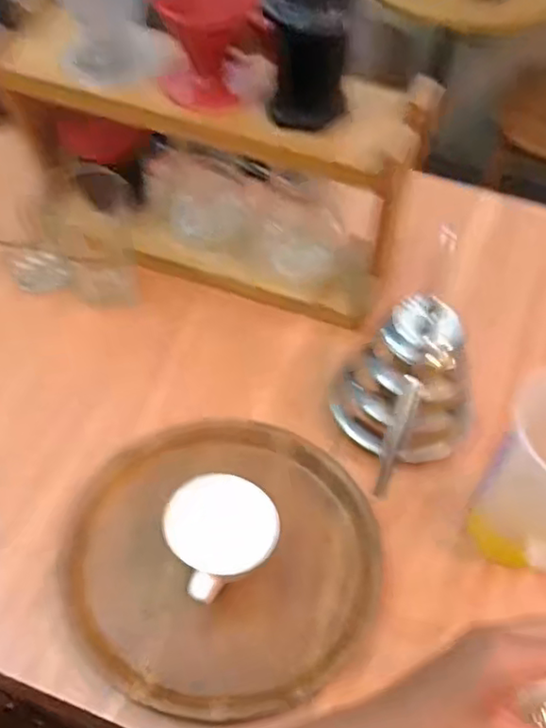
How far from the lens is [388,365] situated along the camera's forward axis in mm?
613

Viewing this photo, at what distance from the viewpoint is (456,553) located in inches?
22.19

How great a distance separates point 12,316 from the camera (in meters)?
0.74

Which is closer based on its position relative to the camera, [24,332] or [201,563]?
[201,563]

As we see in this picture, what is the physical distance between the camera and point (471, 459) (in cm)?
64.8

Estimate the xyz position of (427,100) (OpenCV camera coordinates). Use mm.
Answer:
(147, -238, 684)

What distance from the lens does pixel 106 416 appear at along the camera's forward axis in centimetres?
68.0

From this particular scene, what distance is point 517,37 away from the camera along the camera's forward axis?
227.6cm

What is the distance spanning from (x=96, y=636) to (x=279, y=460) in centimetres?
24.5

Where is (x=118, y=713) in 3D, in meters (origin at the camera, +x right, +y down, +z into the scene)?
(-0.128, 0.284, 0.462)

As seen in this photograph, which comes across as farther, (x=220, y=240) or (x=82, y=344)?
(x=220, y=240)

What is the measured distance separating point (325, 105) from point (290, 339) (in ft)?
0.74

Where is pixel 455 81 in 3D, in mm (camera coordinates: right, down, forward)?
(599, -883, 2377)

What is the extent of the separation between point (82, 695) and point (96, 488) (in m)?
0.20

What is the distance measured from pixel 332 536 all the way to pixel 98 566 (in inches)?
8.70

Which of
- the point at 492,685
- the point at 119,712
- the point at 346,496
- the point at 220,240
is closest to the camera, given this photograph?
the point at 492,685

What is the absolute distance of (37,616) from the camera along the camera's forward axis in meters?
0.52

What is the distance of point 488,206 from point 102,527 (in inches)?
25.12

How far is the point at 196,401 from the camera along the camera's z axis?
0.71 m

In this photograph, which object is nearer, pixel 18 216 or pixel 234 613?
pixel 234 613

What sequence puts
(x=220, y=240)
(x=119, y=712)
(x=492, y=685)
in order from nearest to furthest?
(x=492, y=685) → (x=119, y=712) → (x=220, y=240)

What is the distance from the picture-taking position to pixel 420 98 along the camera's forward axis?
68.5 centimetres

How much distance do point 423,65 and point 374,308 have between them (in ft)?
5.42
